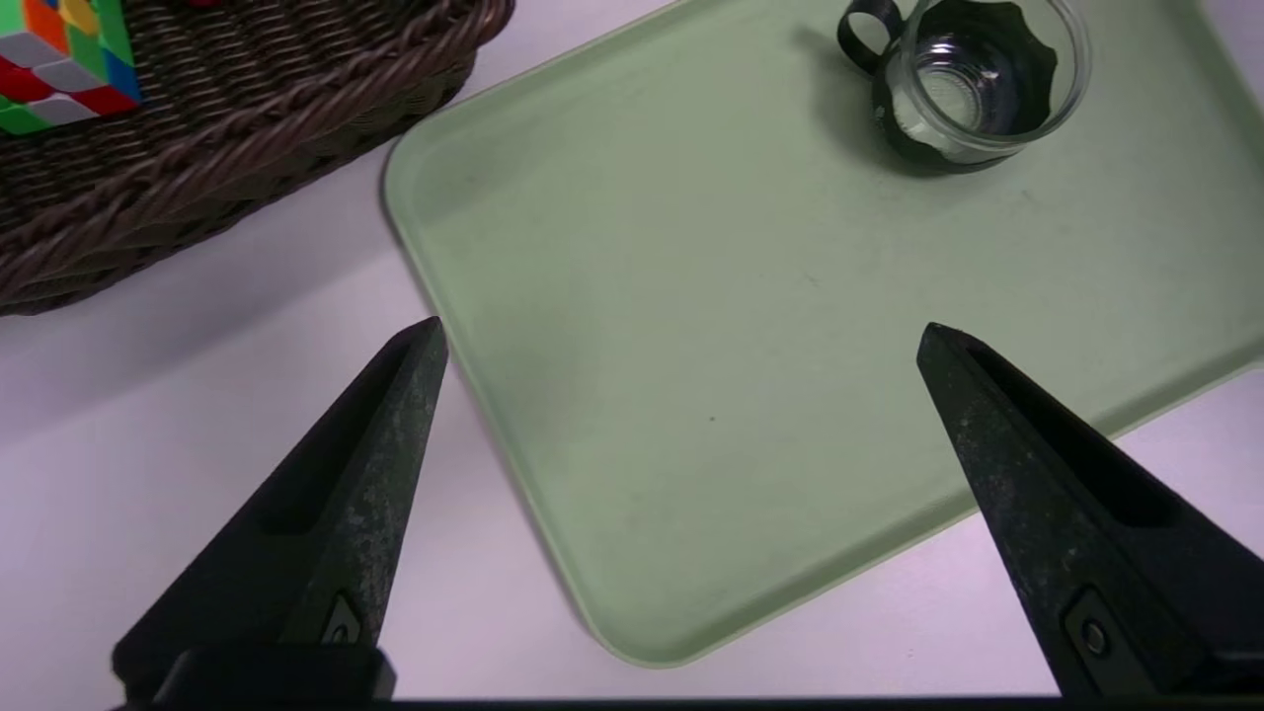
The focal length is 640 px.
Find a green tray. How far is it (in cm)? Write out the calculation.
Position in the image: (691, 260)
Edge pixels: (488, 423), (1227, 65)
Size in the image = √((1227 − 488)² + (423 − 65)²) = 821 px
Real size ≈ 39.0 cm
Depth = focal length × real size / size in the image = 640 × 39.0 / 821 = 30.4 cm
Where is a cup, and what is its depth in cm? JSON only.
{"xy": [981, 67], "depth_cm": 29.3}
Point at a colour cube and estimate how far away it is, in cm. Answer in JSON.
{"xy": [67, 70], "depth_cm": 25.4}
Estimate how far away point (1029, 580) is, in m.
0.089
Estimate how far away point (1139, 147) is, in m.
0.302
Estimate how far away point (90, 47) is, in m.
0.258
